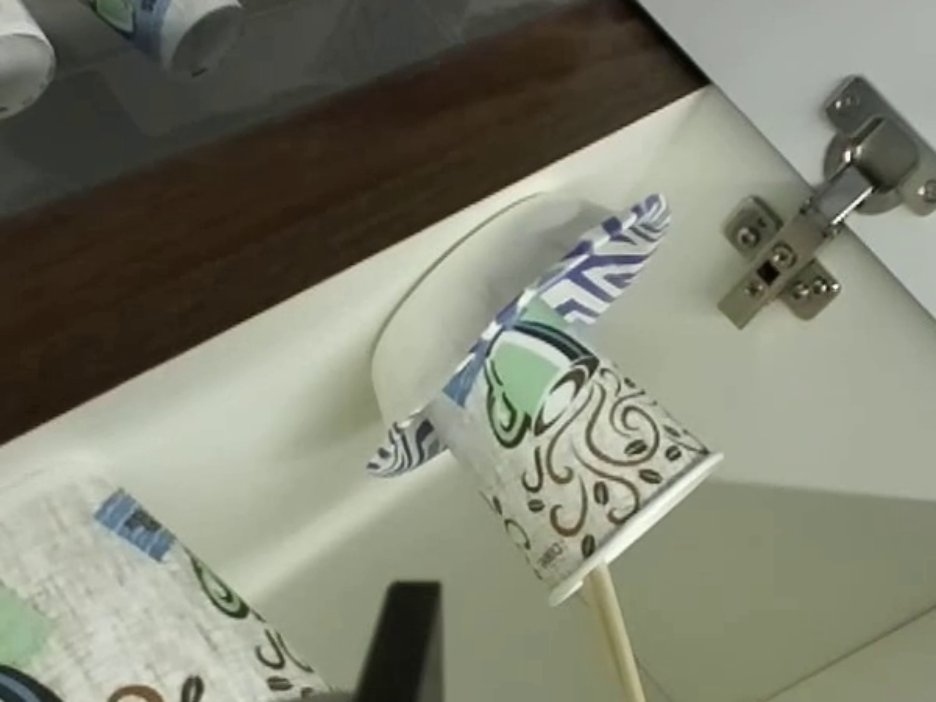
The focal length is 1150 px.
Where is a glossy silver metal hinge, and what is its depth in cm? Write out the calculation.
Position in the image: (888, 172)
Edge pixels: (723, 309), (910, 127)
Span in pixels = √((910 − 723)² + (309 − 127)²) = 261 px
True span ≈ 10.9 cm
Depth = focal length × true span / span in pixels = 1150 × 10.9 / 261 = 48.0 cm
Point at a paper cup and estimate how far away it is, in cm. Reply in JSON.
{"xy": [105, 643], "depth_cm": 28.4}
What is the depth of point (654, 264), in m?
0.532
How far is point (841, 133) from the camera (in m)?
0.440
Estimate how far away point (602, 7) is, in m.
0.458
